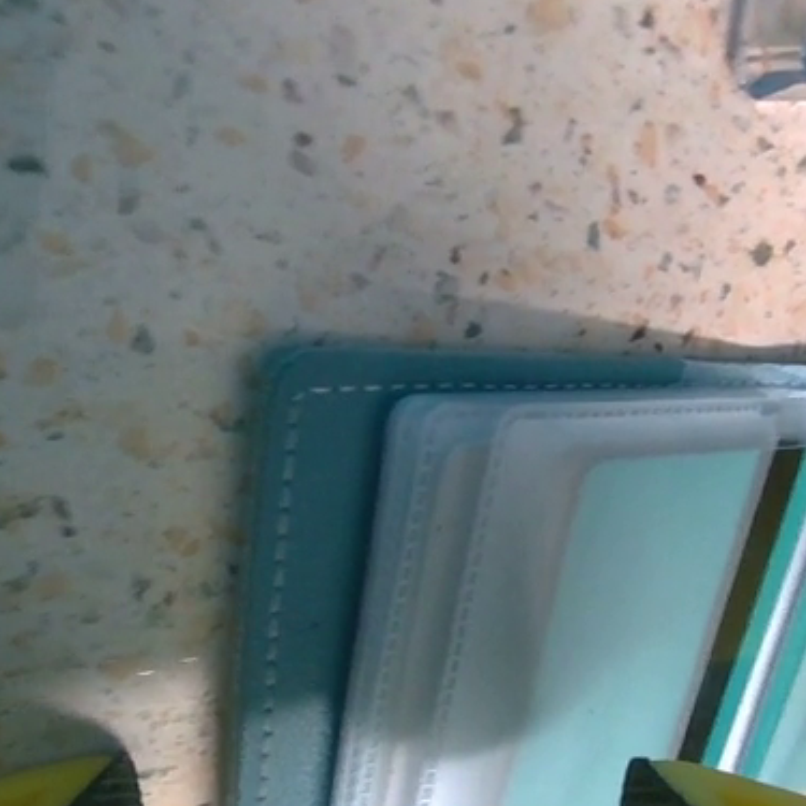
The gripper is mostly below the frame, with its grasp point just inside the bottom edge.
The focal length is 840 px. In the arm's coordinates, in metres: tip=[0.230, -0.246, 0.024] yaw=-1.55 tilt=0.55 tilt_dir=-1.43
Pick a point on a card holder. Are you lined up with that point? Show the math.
Card holder: pixel (271, 691)
Where the gripper would land: (359, 777)
Error right in the image ≈ -0.008 m
Error up in the image ≈ 0.012 m
Image right, in the arm's axes = (cos(yaw), sin(yaw)) = (cos(-1.55), sin(-1.55)) = (0.021, -1.000)
Image up, in the arm's axes = (-sin(yaw), cos(yaw)) = (1.000, 0.021)
Move = error right × image right + error up × image up = -0.008 × (0.021, -1.000) + 0.012 × (1.000, 0.021) = (0.012, 0.008) m
Target = tip + move = (0.230, -0.246) + (0.012, 0.008) = (0.242, -0.238) m
Length of the move = √(0.012² + 0.008²) = 0.014 m
Lined up (within 0.02 m)? 0.014 < 0.02, so yes
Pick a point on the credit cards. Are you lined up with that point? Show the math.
Credit cards: pixel (626, 648)
Where the gripper would land: (359, 777)
Error right in the image ≈ 0.039 m
Error up in the image ≈ 0.006 m
Image right, in the arm's axes = (cos(yaw), sin(yaw)) = (cos(-1.55), sin(-1.55)) = (0.021, -1.000)
Image up, in the arm's axes = (-sin(yaw), cos(yaw)) = (1.000, 0.021)
Move = error right × image right + error up × image up = 0.039 × (0.021, -1.000) + 0.006 × (1.000, 0.021) = (0.007, -0.039) m
Target = tip + move = (0.230, -0.246) + (0.007, -0.039) = (0.237, -0.285) m
Length of the move = √(0.007² + (-0.039)²) = 0.040 m
Lined up (within 0.02 m)? 0.040 ≥ 0.02, so no
